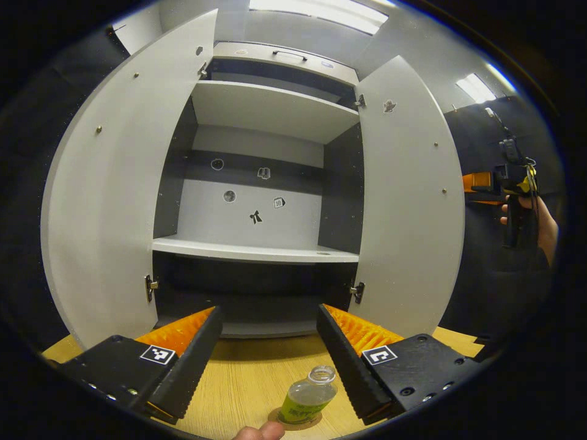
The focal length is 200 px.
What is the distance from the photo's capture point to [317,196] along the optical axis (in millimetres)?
702

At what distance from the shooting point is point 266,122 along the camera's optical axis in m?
0.563

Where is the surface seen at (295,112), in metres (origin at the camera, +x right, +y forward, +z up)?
(0.013, 0.492, 0.352)

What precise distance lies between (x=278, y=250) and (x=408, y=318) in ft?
1.121

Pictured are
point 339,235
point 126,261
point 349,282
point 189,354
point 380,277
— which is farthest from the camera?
point 339,235

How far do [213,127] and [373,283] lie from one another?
709 mm

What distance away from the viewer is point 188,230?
1.834 feet

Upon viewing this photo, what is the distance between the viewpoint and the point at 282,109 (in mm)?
482

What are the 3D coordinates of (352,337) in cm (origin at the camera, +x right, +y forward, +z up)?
(3.8, 9.6, -8.0)

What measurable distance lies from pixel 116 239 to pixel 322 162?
684mm

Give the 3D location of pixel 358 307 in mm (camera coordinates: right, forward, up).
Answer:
(158, 411, -234)

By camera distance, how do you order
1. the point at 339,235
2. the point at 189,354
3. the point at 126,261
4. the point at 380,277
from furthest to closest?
the point at 339,235 > the point at 380,277 > the point at 126,261 > the point at 189,354

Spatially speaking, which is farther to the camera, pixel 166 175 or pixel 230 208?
pixel 230 208

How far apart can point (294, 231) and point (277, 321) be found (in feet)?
1.154

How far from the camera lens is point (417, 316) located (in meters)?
0.250

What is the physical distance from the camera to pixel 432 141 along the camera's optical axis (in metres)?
0.258

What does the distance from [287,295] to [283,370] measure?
316mm

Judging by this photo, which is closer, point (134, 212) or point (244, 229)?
point (134, 212)

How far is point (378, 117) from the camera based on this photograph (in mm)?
395

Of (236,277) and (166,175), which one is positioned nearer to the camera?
(166,175)

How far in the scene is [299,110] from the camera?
0.479 meters

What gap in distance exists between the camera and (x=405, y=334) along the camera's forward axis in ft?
0.841

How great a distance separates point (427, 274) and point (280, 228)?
48.9cm
